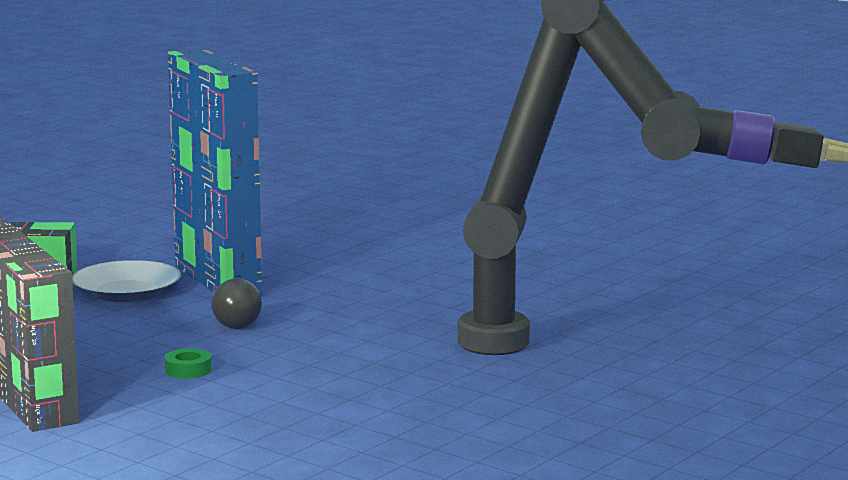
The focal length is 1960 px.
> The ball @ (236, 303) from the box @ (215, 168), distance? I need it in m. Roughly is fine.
0.2
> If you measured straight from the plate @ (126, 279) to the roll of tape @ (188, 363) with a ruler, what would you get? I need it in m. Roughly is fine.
0.4
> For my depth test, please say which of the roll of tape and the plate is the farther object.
plate
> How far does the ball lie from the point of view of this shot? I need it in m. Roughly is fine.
2.6
